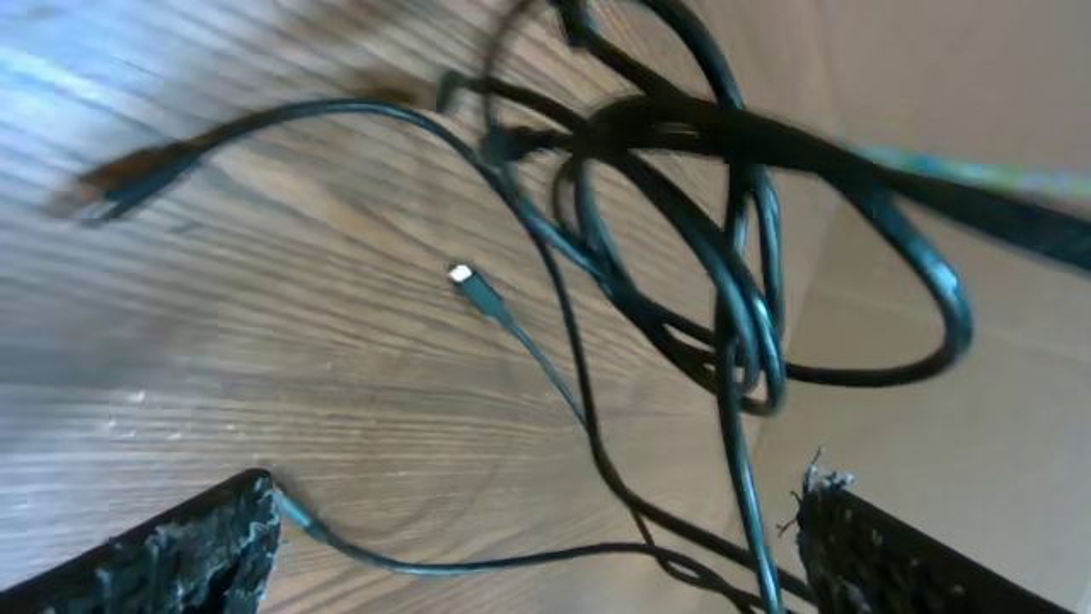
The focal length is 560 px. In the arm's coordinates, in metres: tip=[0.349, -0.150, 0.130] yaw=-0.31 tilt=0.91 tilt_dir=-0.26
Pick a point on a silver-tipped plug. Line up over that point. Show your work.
Silver-tipped plug: pixel (464, 277)
Going straight down, the gripper lands at: (191, 298)
Error right in the image ≈ 0.117 m
Error up in the image ≈ -0.027 m (as if seen from straight overhead; perspective puts the point's pixel above the landing spot)
Image right, in the arm's axes = (cos(yaw), sin(yaw)) = (cos(-0.31), sin(-0.31)) = (0.952, -0.305)
Image up, in the arm's axes = (-sin(yaw), cos(yaw)) = (0.305, 0.952)
Move = error right × image right + error up × image up = 0.117 × (0.952, -0.305) + (-0.027) × (0.305, 0.952) = (0.103, -0.061) m
New position = tip + move = (0.349, -0.150) + (0.103, -0.061) = (0.452, -0.211) m
Distance to move = √(0.103² + (-0.061)²) = 0.120 m
Lined up already (within 0.02 m)? 0.120 ≥ 0.02, so no
